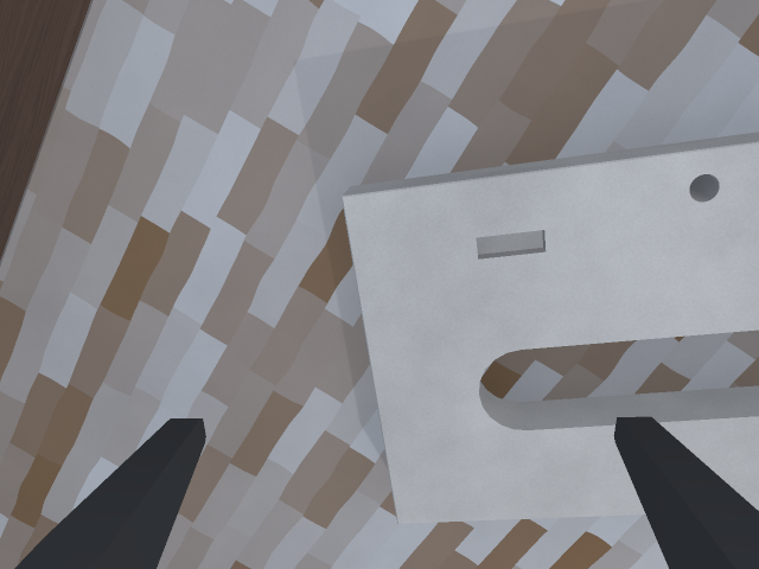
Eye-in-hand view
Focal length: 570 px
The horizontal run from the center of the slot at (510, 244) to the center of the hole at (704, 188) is 6.5 centimeters.
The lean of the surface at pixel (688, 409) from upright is 0 deg.
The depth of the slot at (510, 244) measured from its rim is 0.6 centimeters.
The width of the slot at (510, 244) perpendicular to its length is 0.8 centimeters.
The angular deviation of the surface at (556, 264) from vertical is 90 deg.
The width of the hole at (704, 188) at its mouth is 0.9 centimeters.
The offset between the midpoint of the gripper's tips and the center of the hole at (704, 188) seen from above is 10.2 centimeters.
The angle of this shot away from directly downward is 21 deg.
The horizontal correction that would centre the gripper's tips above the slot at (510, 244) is 3.9 centimeters.
